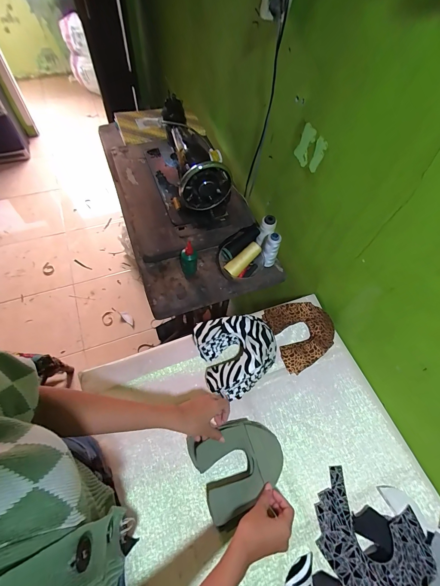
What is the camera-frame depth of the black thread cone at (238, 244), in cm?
75.7
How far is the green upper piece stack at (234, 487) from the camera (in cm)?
53.8
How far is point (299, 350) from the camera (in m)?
0.686
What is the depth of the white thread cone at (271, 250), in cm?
76.7
